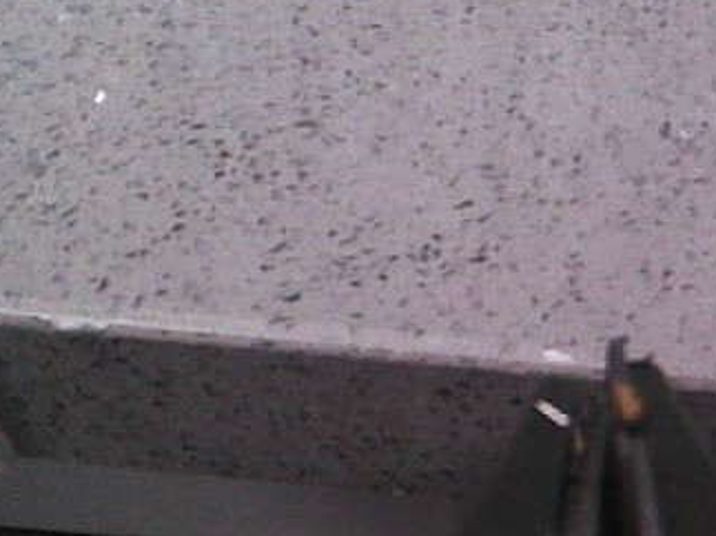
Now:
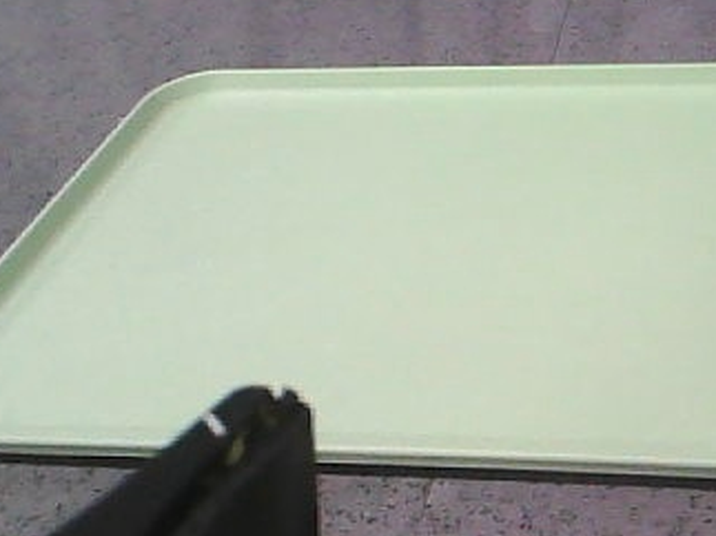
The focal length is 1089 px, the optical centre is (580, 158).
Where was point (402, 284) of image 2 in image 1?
out of view
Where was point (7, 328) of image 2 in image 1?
out of view
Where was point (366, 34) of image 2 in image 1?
out of view
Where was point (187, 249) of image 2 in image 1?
out of view
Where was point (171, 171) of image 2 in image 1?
out of view
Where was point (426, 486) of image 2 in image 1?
out of view
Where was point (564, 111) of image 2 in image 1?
out of view
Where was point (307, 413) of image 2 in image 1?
on the gripper
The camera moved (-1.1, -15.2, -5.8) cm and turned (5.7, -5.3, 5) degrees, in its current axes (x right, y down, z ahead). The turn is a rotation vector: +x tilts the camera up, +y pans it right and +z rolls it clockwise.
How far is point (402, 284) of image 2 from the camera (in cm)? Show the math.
In image 1: out of view, so can't triangulate
Depth ≈ 45.0 cm
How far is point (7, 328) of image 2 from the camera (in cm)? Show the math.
In image 1: out of view, so can't triangulate
Depth ≈ 45.6 cm
